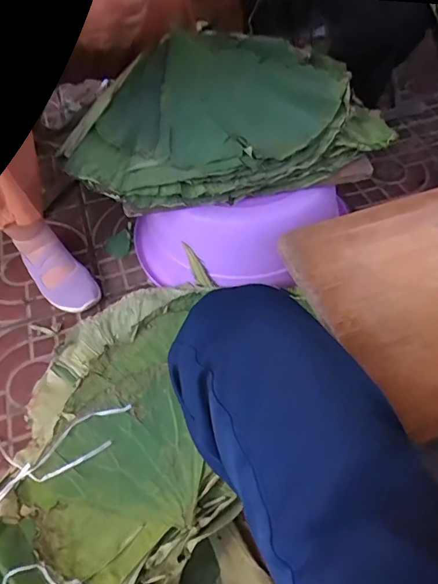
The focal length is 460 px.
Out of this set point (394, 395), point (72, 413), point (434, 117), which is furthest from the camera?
point (434, 117)

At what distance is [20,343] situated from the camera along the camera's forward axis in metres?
0.93

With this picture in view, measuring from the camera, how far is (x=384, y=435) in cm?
34.8

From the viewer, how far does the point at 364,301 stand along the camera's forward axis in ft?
1.94

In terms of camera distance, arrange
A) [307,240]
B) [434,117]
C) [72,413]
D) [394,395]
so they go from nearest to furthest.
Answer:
[394,395]
[307,240]
[72,413]
[434,117]

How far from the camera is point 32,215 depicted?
78.0cm

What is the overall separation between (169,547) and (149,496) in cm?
7.7

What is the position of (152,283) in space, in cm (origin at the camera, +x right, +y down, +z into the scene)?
(-14.4, -1.8, 99.3)

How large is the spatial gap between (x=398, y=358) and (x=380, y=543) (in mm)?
316

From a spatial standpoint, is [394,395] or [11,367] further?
[11,367]

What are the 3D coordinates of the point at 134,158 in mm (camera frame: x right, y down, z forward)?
(-149, -235, 811)

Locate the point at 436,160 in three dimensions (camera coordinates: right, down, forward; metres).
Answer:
(0.579, -0.349, 1.229)

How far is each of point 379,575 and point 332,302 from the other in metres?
0.37

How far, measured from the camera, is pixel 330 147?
0.81m

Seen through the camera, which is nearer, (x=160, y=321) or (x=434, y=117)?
(x=160, y=321)

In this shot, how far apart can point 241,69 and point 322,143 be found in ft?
0.72

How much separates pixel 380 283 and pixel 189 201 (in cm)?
33.3

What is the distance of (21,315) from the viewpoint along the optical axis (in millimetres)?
975

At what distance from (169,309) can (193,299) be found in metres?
0.05

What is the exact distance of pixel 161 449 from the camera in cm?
69.8

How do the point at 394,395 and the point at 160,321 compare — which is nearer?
the point at 394,395

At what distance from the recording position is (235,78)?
875mm

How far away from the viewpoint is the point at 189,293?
0.91 metres
